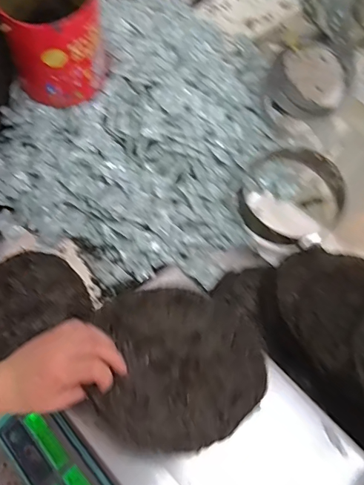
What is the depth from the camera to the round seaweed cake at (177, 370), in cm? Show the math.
Opposite edges: (88, 390), (266, 390)
Actual span across the line of sight ≈ 19.2 cm
Span in the image = 266 - 88 = 178 px
Focal length ≈ 450 px
Distance from the camera = focal length · actual span / span in the image = 450 · 19.2 / 178 = 48.5 cm
